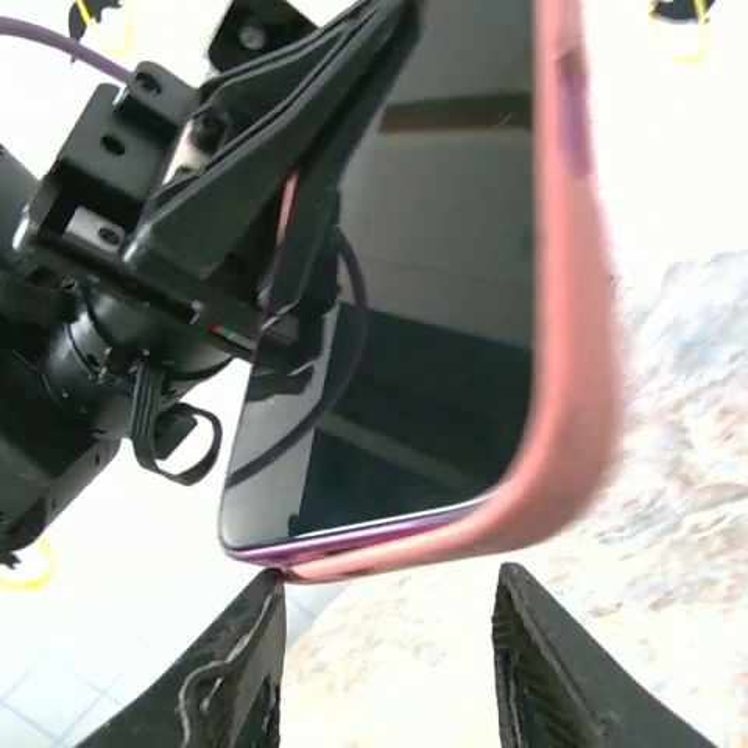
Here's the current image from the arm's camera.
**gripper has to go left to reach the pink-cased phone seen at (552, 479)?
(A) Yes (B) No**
B

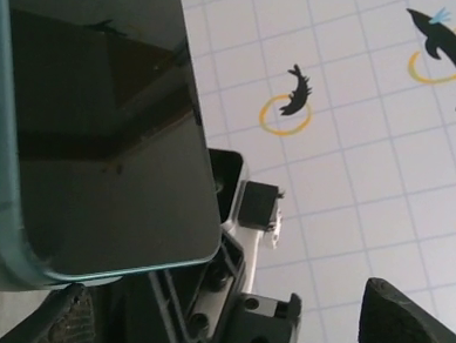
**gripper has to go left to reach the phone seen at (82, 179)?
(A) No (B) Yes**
B

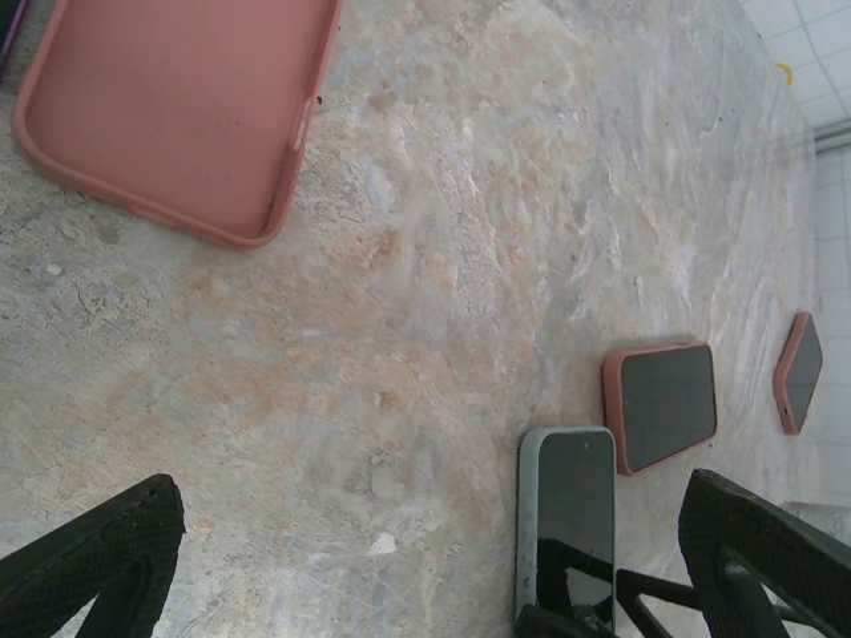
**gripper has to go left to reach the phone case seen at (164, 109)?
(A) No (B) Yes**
B

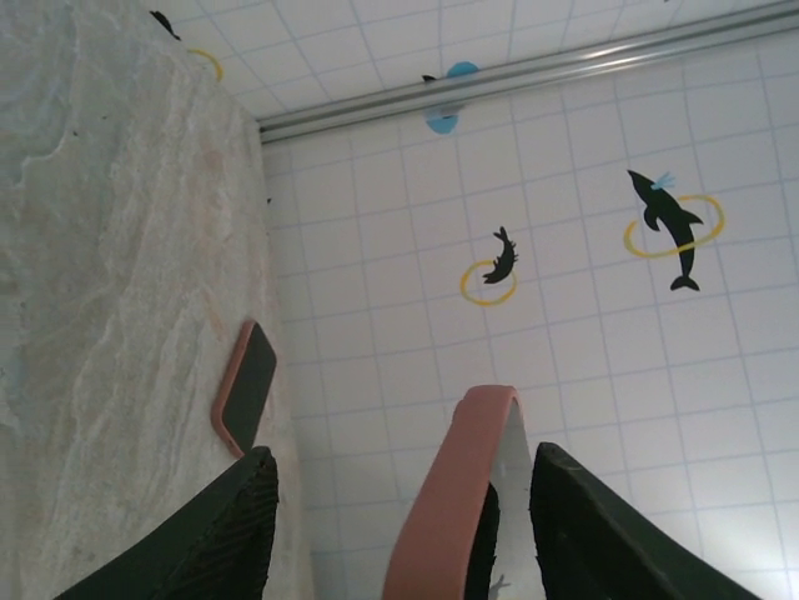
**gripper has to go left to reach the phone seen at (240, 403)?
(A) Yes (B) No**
A

